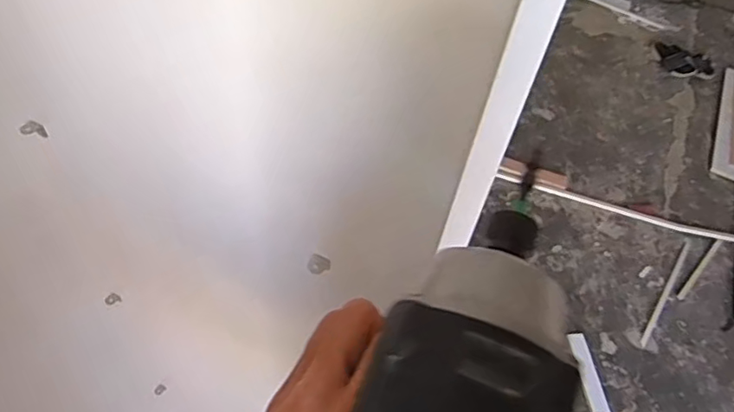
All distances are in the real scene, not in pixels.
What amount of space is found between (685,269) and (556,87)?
0.905m

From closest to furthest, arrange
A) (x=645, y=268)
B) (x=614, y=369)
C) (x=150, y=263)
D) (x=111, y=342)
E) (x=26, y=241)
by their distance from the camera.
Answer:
(x=150, y=263), (x=26, y=241), (x=111, y=342), (x=614, y=369), (x=645, y=268)

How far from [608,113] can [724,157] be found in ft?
1.425

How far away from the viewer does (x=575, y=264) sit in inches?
71.91

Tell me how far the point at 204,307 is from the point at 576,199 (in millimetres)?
1612

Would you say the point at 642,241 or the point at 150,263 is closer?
the point at 150,263

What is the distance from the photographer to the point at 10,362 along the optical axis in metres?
1.135

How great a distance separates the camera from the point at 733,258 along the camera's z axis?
1.840 m

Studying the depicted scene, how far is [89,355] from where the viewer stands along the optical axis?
1266 mm

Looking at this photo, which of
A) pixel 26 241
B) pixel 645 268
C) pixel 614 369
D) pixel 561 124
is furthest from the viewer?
pixel 561 124

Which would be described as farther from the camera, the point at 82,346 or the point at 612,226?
the point at 612,226

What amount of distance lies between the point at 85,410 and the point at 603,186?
173.4cm

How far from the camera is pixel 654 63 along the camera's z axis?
8.045ft

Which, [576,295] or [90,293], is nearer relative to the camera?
[90,293]

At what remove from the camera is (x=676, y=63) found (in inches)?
94.84

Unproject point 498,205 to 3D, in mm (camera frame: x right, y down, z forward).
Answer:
(455, -1, 1958)

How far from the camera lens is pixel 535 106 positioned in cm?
228.1

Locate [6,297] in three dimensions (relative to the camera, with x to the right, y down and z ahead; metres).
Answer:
(-0.723, 0.183, 1.139)

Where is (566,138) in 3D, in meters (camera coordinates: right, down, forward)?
(0.753, -0.256, 2.145)

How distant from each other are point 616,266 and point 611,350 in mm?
306

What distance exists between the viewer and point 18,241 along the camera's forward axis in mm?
1165

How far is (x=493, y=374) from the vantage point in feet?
0.520

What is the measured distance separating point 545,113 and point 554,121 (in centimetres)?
6.0
